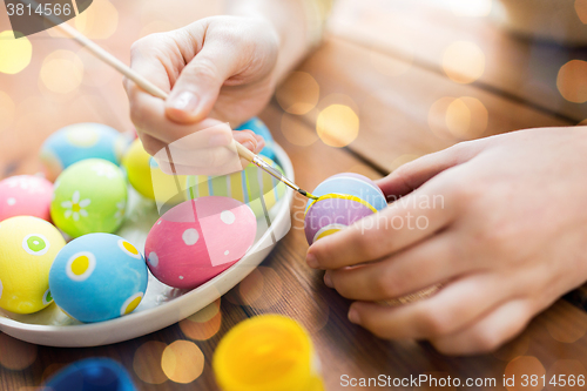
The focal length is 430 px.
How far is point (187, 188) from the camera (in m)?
0.258
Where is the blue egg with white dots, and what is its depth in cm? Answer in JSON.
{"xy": [98, 277], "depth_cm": 20.4}
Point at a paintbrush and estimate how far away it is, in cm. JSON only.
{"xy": [157, 94], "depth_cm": 21.1}
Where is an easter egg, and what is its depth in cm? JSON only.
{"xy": [198, 240], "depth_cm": 21.9}
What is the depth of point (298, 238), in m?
0.250
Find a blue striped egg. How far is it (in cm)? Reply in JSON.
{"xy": [353, 188], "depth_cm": 22.5}
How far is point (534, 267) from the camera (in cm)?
17.7
